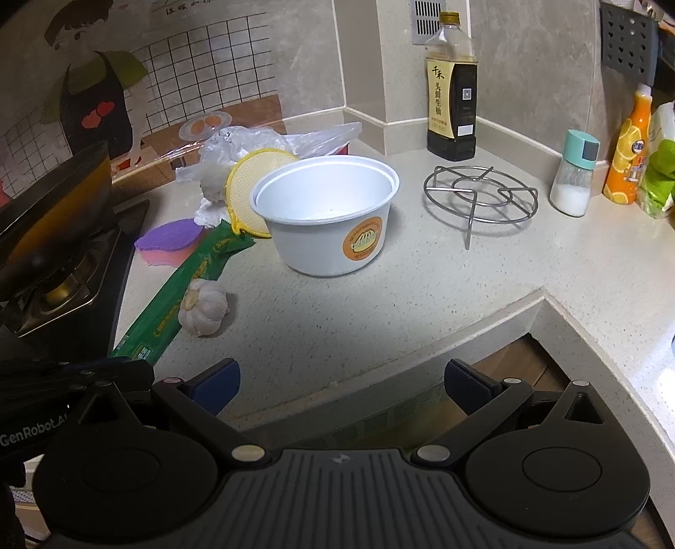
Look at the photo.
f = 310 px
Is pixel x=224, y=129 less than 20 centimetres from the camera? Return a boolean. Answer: False
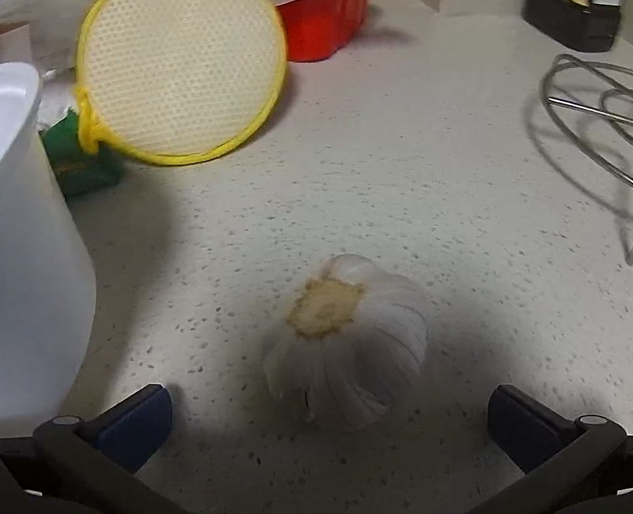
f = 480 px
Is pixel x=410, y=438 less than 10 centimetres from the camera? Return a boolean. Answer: False
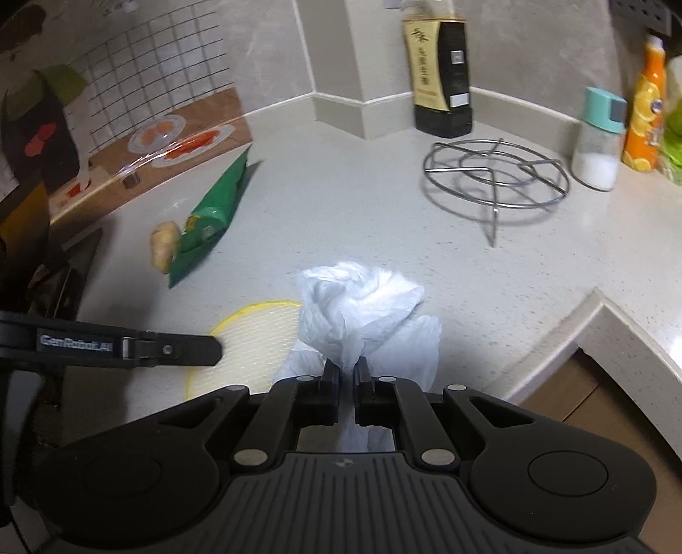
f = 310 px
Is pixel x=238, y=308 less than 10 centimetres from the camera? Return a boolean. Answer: False
